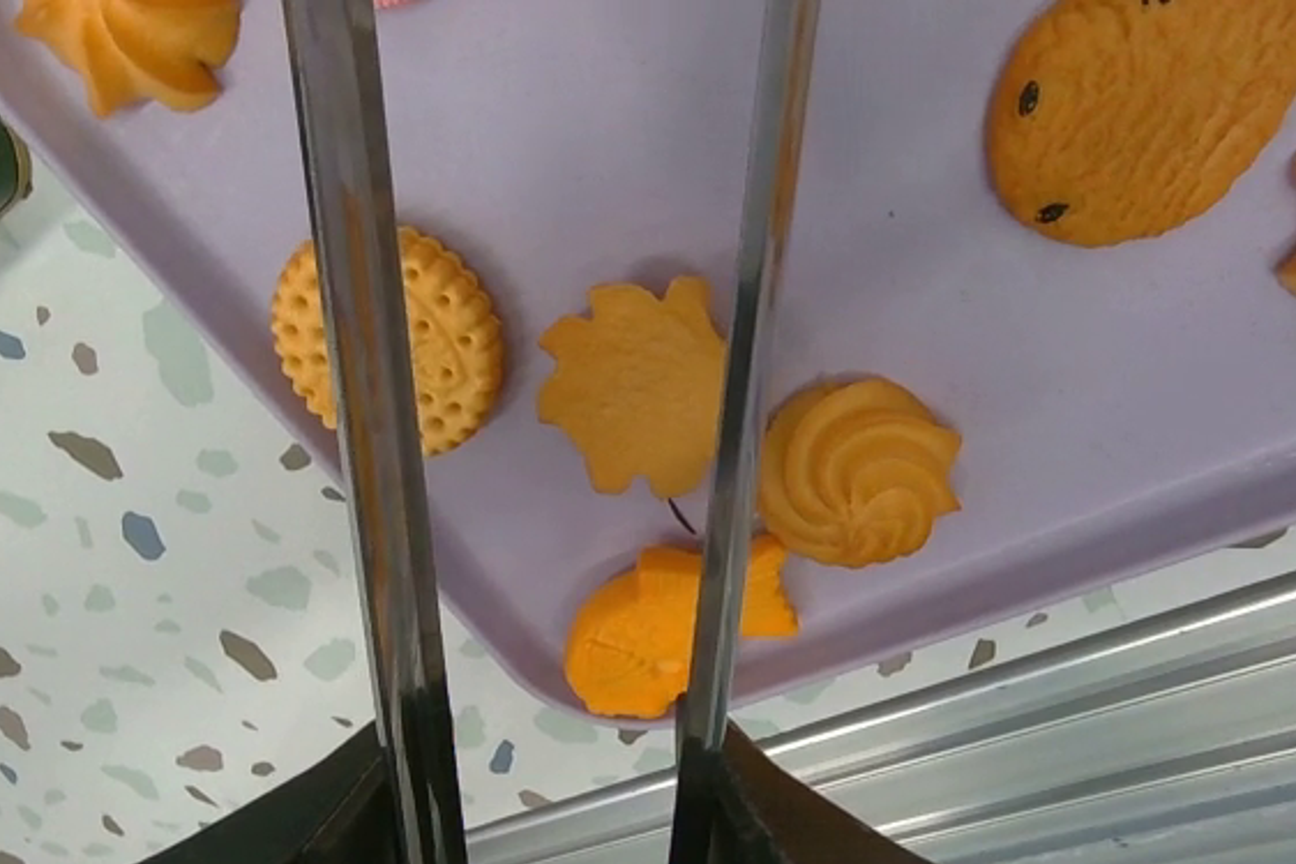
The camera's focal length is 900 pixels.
Two claims: the swirl cookie seen at <863, 468> is to the left of the leaf-shaped cookie seen at <642, 381>, or the swirl cookie seen at <863, 468> is to the right of the leaf-shaped cookie seen at <642, 381>, from the camera's view. Which direction appears in the true claim: right or left?
right
Viewing this photo the right way up, on which side of the swirl cookie seen at <863, 468> does the round cookie seen at <446, 339> appear: left or right?
left
For someone standing across from the camera and looking straight back at it, is the round cookie seen at <446, 339> to the right or left of the leaf-shaped cookie seen at <642, 381>?
right
